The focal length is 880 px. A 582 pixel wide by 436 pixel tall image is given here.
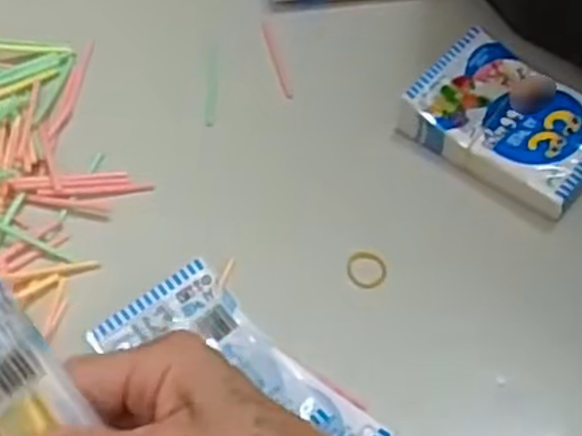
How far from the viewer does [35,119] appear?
514 mm

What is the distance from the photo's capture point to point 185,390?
308 millimetres

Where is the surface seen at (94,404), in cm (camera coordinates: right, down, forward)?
(-7.2, 6.8, 32.0)

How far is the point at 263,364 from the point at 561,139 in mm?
197

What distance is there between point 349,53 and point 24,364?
0.309 m

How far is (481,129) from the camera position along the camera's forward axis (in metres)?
0.477

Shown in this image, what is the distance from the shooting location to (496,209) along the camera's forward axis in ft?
1.572

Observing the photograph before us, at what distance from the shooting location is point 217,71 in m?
0.536

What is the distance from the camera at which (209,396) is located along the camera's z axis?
0.304 metres

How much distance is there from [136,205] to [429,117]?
16.8 centimetres

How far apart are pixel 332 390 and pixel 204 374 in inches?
4.81

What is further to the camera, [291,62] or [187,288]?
[291,62]

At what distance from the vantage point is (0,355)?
29.6 centimetres

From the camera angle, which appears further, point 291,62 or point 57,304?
point 291,62

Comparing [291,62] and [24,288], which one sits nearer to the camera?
[24,288]

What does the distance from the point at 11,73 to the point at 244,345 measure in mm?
226

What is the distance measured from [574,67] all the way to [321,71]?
5.85 inches

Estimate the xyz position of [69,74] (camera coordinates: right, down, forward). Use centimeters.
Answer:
(-13.2, -8.5, 53.7)

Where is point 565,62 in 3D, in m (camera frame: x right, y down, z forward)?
(0.162, -0.091, 0.522)

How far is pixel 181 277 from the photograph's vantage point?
0.442m

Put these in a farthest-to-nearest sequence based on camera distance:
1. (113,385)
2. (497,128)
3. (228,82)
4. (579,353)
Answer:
(228,82), (497,128), (579,353), (113,385)

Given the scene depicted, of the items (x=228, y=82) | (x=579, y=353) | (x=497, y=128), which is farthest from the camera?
(x=228, y=82)

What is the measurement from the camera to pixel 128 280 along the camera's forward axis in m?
0.468
